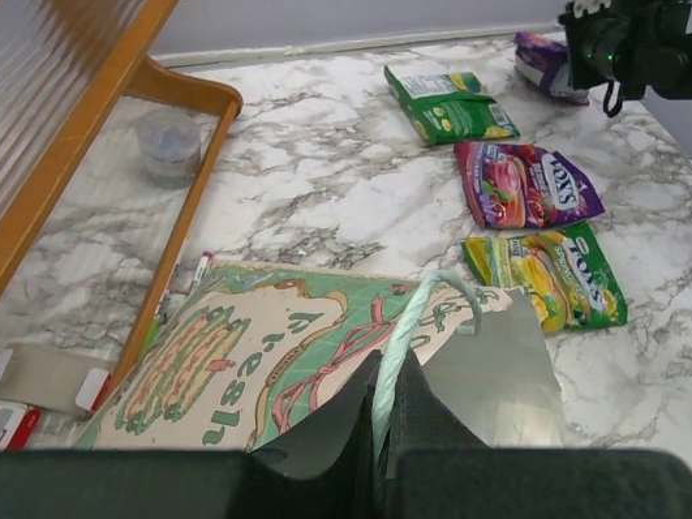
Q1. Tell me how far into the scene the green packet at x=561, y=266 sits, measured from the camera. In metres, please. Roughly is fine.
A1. 0.58 m

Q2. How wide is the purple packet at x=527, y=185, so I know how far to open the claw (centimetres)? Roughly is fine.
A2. 16 cm

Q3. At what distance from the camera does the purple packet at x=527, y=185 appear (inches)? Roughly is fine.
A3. 25 in

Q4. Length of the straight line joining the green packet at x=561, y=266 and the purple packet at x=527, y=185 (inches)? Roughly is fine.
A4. 5 in

